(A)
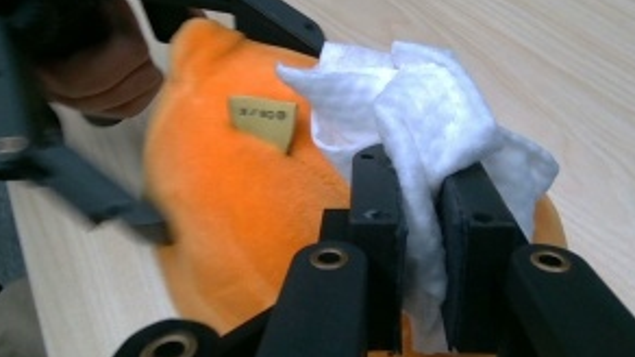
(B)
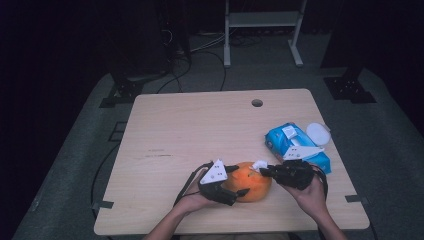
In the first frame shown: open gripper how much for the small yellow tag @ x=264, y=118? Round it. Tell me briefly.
Somewhere near 1cm.
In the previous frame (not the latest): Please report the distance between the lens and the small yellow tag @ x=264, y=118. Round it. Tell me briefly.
12cm from the camera.
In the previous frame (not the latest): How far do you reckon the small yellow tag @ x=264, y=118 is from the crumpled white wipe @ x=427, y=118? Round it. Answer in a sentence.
They're about 4cm apart.
